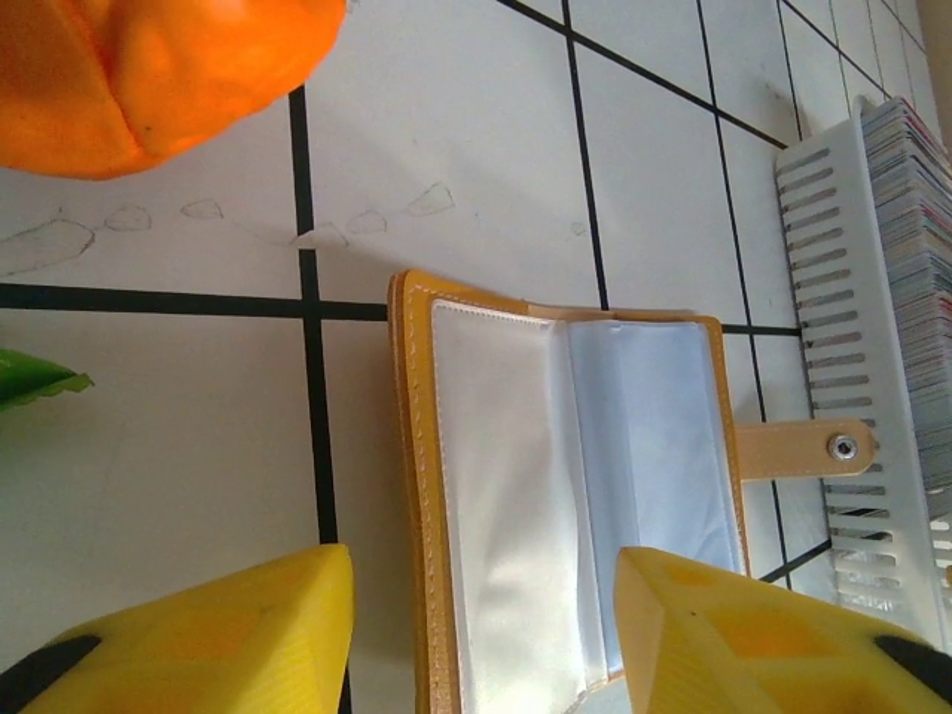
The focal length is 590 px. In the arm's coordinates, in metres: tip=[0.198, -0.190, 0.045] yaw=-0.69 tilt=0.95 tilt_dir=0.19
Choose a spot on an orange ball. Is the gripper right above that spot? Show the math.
Orange ball: at (113, 85)
Going straight down, the gripper lands at: (400, 561)
Gap right in the picture ~ -0.058 m
Gap up in the picture ~ 0.060 m
Picture right, in the arm's axes = (cos(yaw), sin(yaw)) = (cos(-0.69), sin(-0.69)) = (0.771, -0.637)
Picture up, in the arm's axes = (-sin(yaw), cos(yaw)) = (0.637, 0.771)
Move = gap right * picture right + gap up * picture up = -0.058 * (0.771, -0.637) + 0.060 * (0.637, 0.771) = (-0.006, 0.083) m
New position = tip + move = (0.198, -0.190) + (-0.006, 0.083) = (0.192, -0.107) m
Distance to move = sqrt((-0.006)**2 + 0.083**2) = 0.083 m
Lined up (within 0.02 m)? 0.083 >= 0.02, so no
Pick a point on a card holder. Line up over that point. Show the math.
Card holder: at (570, 435)
Going straight down, the gripper lands at: (400, 561)
Gap right in the picture ~ 0.055 m
Gap up in the picture ~ 0.028 m
Picture right, in the arm's axes = (cos(yaw), sin(yaw)) = (cos(-0.69), sin(-0.69)) = (0.771, -0.637)
Picture up, in the arm's axes = (-sin(yaw), cos(yaw)) = (0.637, 0.771)
Move = gap right * picture right + gap up * picture up = 0.055 * (0.771, -0.637) + 0.028 * (0.637, 0.771) = (0.060, -0.013) m
New position = tip + move = (0.198, -0.190) + (0.060, -0.013) = (0.258, -0.203) m
Distance to move = sqrt(0.060**2 + (-0.013)**2) = 0.061 m
Already lined up (within 0.02 m)? 0.061 >= 0.02, so no
